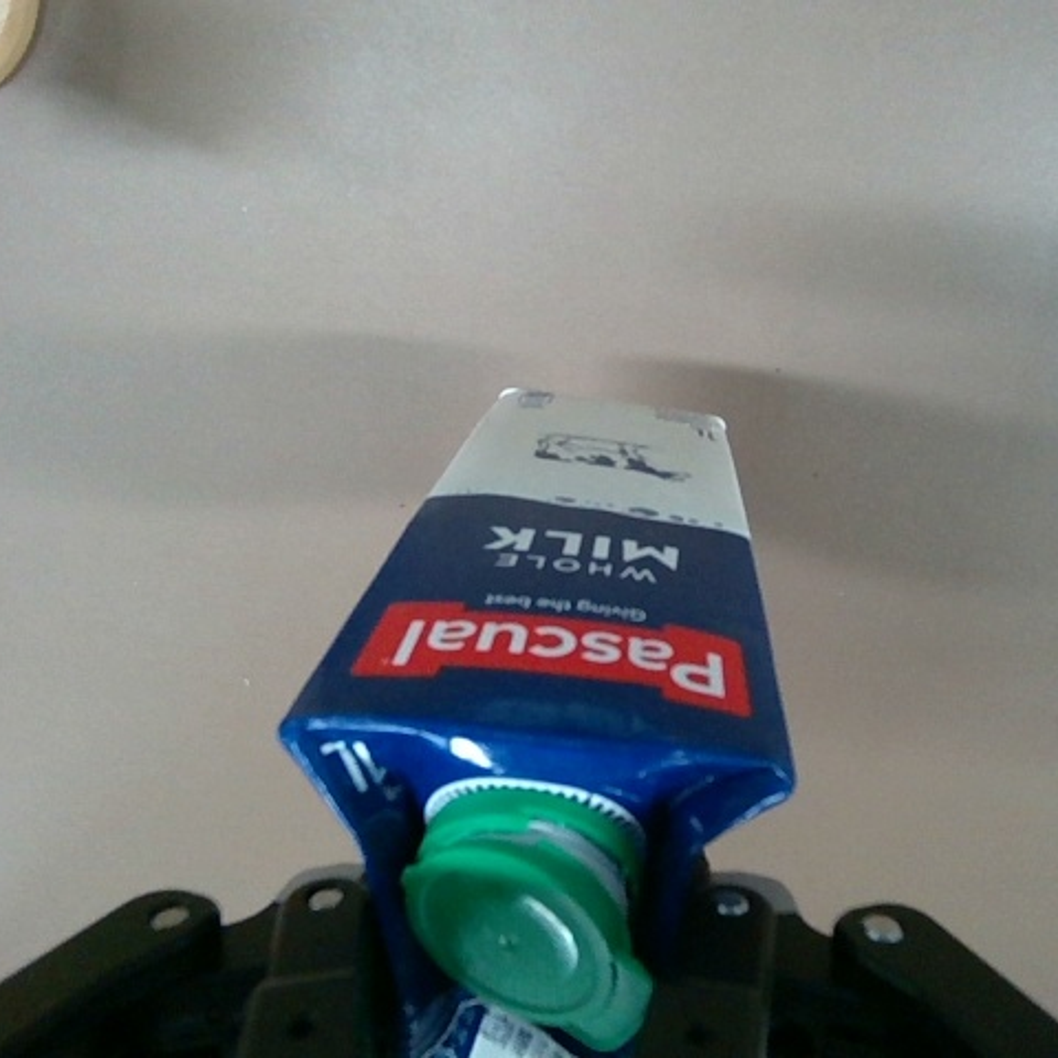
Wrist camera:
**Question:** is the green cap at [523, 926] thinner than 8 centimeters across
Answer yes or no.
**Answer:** Yes.

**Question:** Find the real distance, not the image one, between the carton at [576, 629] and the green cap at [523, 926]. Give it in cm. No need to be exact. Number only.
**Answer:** 4

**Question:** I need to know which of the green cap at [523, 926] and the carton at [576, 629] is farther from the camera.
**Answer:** carton

